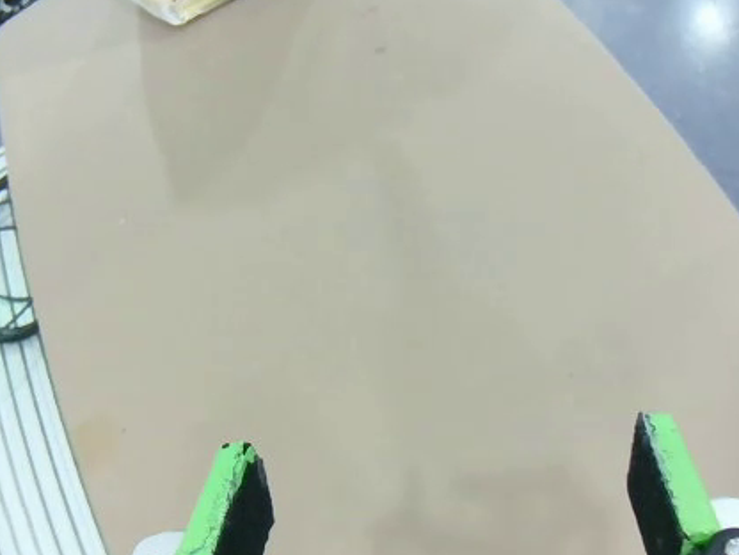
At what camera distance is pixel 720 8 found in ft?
4.18

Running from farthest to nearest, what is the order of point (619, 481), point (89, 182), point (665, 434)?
point (89, 182) → point (619, 481) → point (665, 434)

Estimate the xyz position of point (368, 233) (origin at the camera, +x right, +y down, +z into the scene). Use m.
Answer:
(-0.001, -0.030, 0.439)

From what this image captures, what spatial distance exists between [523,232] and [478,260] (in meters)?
0.04

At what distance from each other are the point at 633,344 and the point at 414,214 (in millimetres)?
170

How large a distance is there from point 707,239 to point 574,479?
0.618ft

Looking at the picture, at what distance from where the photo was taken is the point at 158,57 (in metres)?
0.53

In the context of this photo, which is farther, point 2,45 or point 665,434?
point 2,45

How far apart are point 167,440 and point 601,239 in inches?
12.69

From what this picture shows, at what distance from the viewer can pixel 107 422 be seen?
0.42 metres

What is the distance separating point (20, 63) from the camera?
23.11 inches

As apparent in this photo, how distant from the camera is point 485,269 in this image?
422mm

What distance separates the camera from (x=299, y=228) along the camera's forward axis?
1.471ft

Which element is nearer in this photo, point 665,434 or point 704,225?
point 665,434

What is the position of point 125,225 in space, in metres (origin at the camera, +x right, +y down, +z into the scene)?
(-0.189, -0.041, 0.473)

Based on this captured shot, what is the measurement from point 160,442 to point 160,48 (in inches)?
13.53

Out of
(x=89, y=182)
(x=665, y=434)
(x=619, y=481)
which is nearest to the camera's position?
(x=665, y=434)

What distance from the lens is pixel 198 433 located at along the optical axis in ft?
1.34

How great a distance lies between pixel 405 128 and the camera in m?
0.47

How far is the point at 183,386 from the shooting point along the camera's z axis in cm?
42.2

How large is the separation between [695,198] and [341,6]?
325 millimetres

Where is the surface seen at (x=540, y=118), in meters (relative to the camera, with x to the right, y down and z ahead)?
(0.125, -0.117, 0.452)
